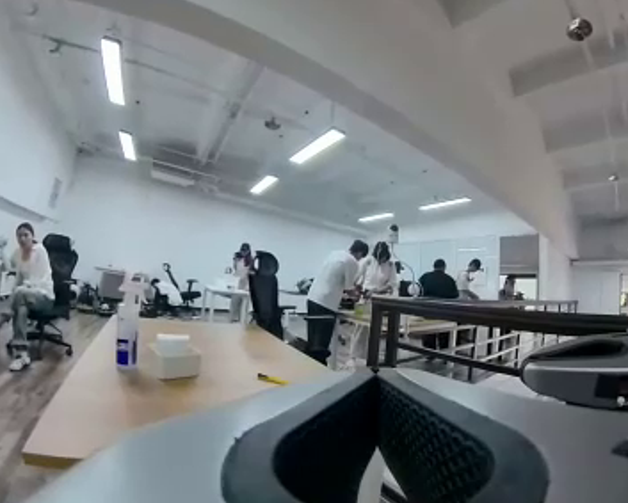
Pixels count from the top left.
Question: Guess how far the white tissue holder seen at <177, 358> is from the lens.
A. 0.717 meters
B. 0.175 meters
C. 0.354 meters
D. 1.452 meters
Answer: A

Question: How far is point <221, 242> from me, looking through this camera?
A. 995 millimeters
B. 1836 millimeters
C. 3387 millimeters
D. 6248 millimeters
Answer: D

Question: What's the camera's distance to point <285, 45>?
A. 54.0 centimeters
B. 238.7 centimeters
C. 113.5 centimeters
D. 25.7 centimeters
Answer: C

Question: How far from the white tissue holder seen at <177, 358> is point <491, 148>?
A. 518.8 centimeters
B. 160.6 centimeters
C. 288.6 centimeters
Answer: C

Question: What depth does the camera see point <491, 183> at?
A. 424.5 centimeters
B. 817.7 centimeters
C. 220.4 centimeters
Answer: C

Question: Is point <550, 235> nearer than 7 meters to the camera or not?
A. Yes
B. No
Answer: A

